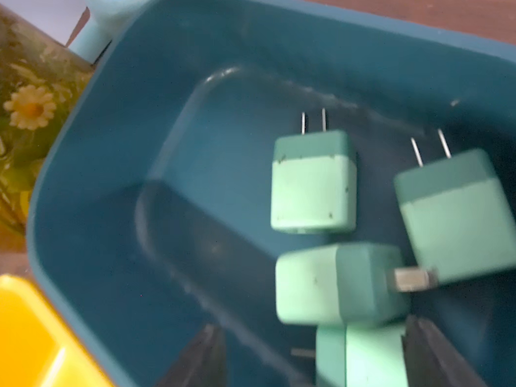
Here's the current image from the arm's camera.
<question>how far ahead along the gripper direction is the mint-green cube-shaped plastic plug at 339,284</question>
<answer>1.3 inches.</answer>
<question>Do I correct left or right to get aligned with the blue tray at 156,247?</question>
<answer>Left.</answer>
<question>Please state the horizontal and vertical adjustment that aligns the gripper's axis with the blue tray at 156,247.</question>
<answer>4.1 inches to the left / 2.7 inches down.</answer>
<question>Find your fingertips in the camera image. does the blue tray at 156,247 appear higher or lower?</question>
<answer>Higher.</answer>
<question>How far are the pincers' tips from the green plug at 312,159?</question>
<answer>3.7 inches.</answer>
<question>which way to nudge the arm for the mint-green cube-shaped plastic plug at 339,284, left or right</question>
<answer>Right.</answer>
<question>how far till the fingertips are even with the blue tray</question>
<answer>4.5 inches.</answer>
